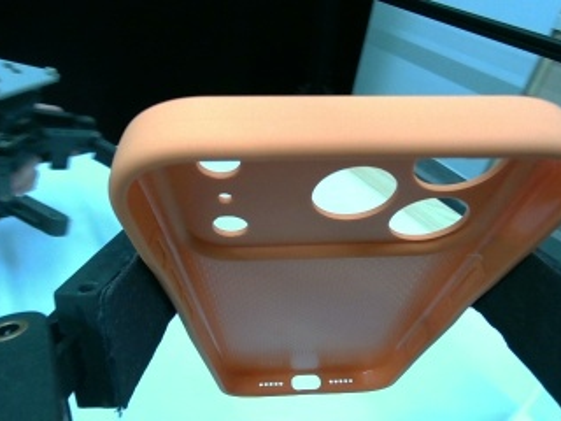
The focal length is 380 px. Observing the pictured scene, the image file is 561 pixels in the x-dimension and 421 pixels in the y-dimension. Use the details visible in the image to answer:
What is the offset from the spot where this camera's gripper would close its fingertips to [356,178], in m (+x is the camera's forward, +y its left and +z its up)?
(0.464, -0.104, 0.056)

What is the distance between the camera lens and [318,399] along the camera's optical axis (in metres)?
0.324

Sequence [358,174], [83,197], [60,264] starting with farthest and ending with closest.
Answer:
1. [358,174]
2. [83,197]
3. [60,264]

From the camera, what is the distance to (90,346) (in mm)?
66

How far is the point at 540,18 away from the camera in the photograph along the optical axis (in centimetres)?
108.3

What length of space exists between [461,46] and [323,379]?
1.500 m

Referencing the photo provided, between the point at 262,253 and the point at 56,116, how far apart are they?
363 millimetres

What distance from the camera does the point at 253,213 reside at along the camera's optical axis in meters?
0.069

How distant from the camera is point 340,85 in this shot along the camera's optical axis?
5.573 ft

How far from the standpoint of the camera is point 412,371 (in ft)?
1.138

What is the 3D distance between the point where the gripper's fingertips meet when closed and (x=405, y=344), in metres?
0.055

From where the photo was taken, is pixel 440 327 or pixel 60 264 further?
pixel 60 264

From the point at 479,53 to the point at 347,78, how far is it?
21.65 inches

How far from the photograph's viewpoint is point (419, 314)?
105 millimetres

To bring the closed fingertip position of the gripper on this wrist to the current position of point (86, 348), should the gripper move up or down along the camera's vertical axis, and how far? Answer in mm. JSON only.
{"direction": "down", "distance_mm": 18}

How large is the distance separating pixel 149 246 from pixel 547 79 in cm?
150.6

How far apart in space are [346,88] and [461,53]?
20.18 inches

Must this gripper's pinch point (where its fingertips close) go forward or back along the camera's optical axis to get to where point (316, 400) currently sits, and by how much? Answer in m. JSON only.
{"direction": "forward", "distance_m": 0.212}

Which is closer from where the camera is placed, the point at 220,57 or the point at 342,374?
the point at 342,374

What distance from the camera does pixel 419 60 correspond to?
149.2cm

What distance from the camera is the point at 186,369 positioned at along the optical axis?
0.339m

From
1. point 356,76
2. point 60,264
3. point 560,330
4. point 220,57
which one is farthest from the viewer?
point 356,76

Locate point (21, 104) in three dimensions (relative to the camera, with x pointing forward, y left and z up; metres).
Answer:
(0.315, 0.211, 0.087)

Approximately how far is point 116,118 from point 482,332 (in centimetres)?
116.4

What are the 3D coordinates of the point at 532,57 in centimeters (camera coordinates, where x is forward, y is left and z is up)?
(120.2, -81.4, 49.7)

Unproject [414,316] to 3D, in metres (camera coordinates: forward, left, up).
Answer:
(0.107, -0.038, -0.030)

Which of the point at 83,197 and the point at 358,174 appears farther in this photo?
the point at 358,174
